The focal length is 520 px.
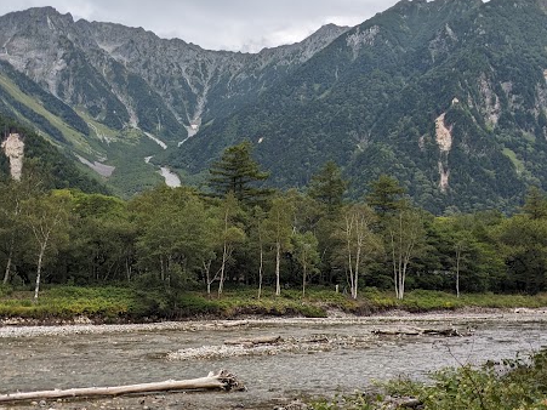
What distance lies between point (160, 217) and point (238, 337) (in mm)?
23400

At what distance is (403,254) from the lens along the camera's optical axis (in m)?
73.0

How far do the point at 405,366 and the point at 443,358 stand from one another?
3972 millimetres

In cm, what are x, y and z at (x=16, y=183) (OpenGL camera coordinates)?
(-3278, 268, -6307)

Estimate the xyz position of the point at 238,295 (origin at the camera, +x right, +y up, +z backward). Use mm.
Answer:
(-4205, -10642, -59640)

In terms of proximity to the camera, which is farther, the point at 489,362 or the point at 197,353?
the point at 197,353

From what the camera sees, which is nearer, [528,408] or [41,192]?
[528,408]

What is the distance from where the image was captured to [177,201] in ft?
223

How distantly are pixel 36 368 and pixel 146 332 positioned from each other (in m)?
17.0

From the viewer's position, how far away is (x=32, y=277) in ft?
189

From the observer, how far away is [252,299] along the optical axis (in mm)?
57487

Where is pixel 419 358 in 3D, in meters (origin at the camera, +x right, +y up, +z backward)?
(6.99, -7.49, -25.39)

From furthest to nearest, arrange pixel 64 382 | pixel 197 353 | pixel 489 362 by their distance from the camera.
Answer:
pixel 197 353 > pixel 64 382 > pixel 489 362

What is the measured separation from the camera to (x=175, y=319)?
47.7m

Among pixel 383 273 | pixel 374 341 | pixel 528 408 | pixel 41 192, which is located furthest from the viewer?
pixel 383 273

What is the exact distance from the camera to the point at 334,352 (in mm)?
27449

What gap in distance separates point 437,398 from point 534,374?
1862mm

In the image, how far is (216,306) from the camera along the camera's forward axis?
168ft

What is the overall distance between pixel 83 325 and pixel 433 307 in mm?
43438

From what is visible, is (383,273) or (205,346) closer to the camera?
(205,346)

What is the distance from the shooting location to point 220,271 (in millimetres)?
64077

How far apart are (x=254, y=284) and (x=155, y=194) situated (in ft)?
64.0

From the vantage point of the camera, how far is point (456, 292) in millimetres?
79367
